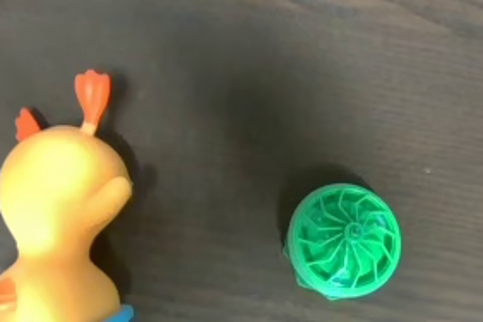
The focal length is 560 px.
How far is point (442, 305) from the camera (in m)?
0.275
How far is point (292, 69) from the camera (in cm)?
29.1
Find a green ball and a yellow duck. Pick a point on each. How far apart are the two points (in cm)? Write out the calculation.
Green ball: pixel (343, 237), depth ≈ 24.3 cm
Yellow duck: pixel (57, 254), depth ≈ 21.5 cm
Gap in the image plane ≈ 11.5 cm
Depth gap = 24.3 − 21.5 = 2.8 cm
Distance = √(gap in the image plane² + depth gap²) = √(11.5² + 2.8²) = 11.8 cm
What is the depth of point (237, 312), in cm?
25.9
